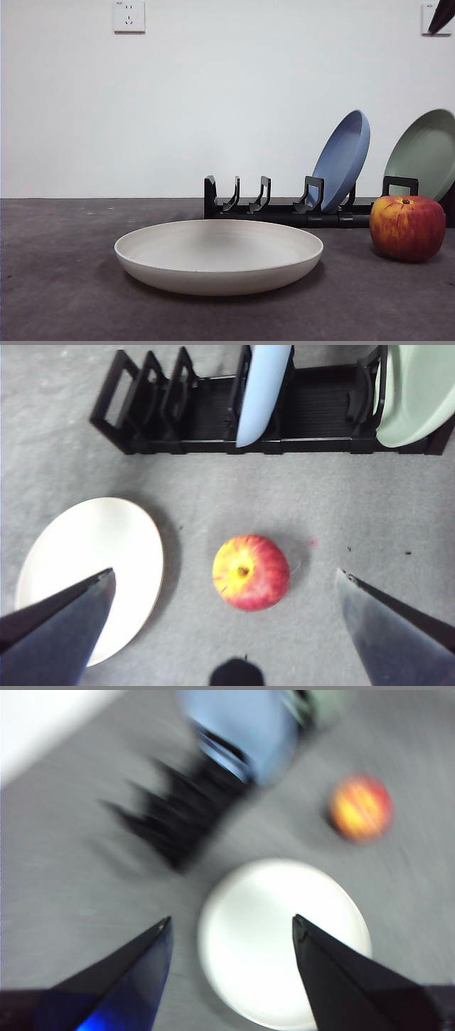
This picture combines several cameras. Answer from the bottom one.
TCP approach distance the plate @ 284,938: 24.7 centimetres.
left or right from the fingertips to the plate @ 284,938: Right.
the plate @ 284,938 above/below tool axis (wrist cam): Down by 17.3 centimetres.
